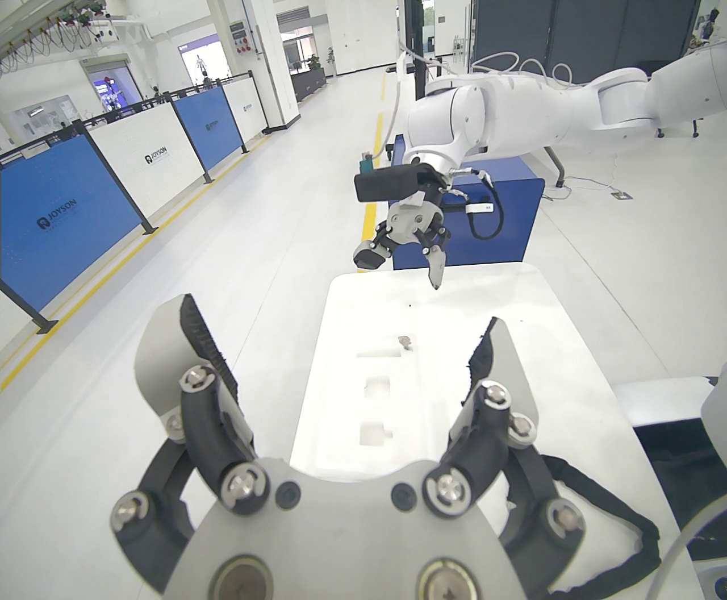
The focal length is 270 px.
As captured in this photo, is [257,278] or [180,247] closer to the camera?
[257,278]

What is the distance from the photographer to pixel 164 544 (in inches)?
2.25

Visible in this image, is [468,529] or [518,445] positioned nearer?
[468,529]

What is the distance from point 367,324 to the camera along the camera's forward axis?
0.704 metres

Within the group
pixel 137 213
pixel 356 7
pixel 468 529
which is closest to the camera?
pixel 468 529

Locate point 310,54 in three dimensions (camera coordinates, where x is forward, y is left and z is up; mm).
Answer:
(6331, 904, 6116)

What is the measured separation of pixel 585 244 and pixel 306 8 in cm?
806.5

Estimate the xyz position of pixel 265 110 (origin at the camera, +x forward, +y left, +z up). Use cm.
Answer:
(543.2, 169.6, 400.4)

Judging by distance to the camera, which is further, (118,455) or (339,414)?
(118,455)

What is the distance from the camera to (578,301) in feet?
4.563

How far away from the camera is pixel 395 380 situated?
546 millimetres

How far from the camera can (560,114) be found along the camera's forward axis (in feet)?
1.181

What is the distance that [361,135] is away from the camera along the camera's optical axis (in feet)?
13.921

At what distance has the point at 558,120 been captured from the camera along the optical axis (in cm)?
36.4

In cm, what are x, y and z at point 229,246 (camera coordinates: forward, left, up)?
(243.1, 106.5, 53.0)

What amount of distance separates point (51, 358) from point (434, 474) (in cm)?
271.4

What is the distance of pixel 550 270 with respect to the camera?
1.589 meters

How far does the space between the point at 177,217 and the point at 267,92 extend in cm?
376.5

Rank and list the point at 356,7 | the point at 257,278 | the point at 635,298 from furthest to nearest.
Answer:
1. the point at 356,7
2. the point at 257,278
3. the point at 635,298

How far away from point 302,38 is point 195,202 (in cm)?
582.5

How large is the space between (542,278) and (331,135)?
15.813ft

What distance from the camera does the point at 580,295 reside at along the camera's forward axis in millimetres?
1423

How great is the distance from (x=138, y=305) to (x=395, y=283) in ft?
6.967
